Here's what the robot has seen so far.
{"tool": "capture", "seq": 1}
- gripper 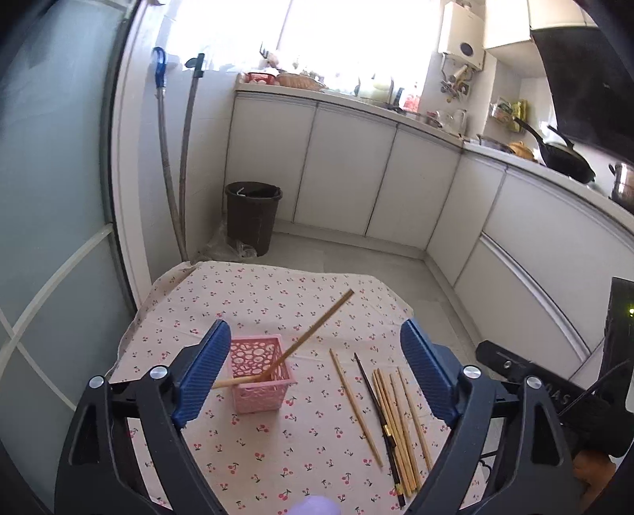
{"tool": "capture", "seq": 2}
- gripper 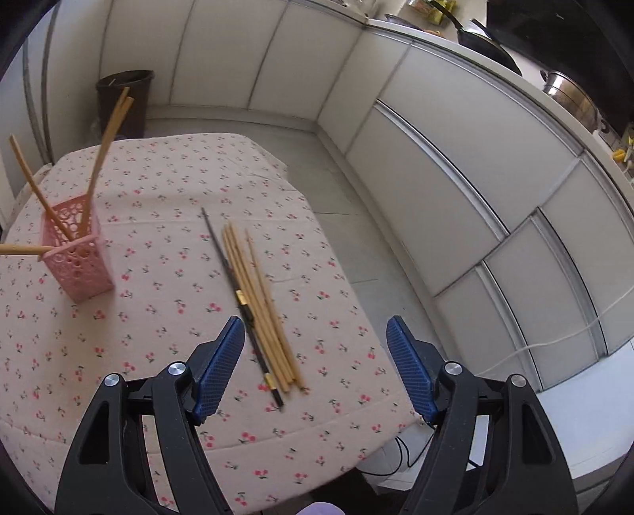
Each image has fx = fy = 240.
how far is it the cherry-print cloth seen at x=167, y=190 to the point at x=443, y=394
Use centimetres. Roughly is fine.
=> 42
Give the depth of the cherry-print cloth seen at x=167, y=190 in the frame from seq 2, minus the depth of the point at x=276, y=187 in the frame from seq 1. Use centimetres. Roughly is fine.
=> -79
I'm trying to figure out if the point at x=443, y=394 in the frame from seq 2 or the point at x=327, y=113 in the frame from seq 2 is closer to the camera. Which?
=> point at x=443, y=394 in the frame from seq 2
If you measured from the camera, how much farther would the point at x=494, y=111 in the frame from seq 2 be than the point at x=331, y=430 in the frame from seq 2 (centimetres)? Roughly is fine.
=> 22
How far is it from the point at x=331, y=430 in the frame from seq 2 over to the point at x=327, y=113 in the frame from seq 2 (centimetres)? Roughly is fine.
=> 134
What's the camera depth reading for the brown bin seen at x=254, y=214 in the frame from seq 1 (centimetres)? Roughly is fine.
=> 99
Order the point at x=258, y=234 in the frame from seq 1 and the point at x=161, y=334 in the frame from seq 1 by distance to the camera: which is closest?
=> point at x=161, y=334 in the frame from seq 1
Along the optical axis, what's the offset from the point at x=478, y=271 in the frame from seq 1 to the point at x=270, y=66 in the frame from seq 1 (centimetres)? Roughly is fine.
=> 36
